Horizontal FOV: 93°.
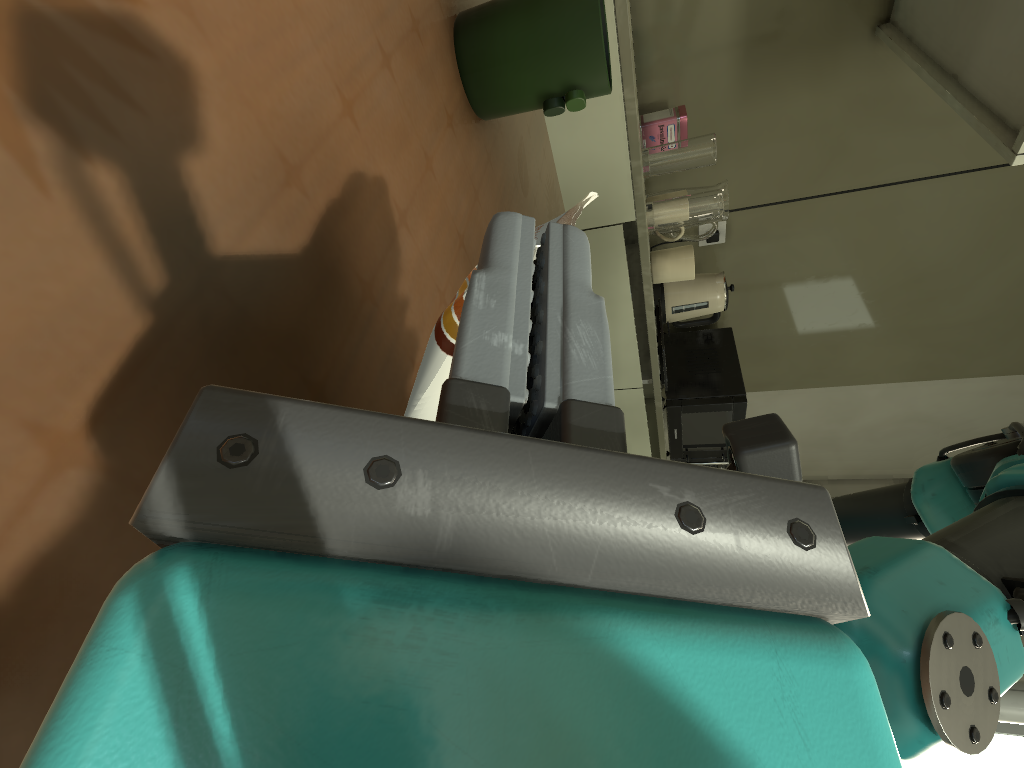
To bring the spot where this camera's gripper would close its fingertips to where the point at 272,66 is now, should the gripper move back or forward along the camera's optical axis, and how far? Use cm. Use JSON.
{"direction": "forward", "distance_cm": 3.9}

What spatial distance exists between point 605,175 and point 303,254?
787 mm

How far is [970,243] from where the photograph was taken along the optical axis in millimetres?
1523

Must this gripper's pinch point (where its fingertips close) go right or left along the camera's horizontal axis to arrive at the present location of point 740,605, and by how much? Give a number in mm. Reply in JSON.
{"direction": "right", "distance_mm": 28}

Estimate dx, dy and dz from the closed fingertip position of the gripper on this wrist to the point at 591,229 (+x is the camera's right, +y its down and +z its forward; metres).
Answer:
(0.151, -0.271, 0.811)

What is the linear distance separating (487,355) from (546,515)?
32mm

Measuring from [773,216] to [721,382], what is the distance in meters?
0.553

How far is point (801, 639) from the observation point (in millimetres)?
62

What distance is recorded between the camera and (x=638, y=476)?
0.232 ft

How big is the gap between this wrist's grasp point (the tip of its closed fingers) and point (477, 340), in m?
0.047

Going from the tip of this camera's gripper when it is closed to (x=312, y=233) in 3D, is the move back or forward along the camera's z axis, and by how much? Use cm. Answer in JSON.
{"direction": "forward", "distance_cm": 5.2}

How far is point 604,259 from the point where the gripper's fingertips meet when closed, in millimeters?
908

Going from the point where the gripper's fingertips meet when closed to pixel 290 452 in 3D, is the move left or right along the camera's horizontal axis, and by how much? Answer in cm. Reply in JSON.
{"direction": "left", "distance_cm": 3.1}

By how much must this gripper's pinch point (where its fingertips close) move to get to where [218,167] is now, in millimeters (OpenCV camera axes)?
(-90, -36, 15)

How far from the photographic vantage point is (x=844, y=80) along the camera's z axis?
4.051ft

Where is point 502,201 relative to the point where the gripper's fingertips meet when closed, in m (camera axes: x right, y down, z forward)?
(-0.011, -0.130, 0.292)

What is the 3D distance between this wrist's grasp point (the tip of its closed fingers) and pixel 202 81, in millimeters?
110

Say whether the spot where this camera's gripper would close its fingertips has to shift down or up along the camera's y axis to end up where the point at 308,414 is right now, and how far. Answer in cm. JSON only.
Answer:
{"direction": "down", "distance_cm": 3.2}

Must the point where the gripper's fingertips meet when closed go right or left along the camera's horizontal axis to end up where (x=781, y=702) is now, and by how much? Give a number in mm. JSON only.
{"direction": "right", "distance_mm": 29}

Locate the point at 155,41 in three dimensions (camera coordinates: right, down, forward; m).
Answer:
(-0.094, -0.090, 0.127)
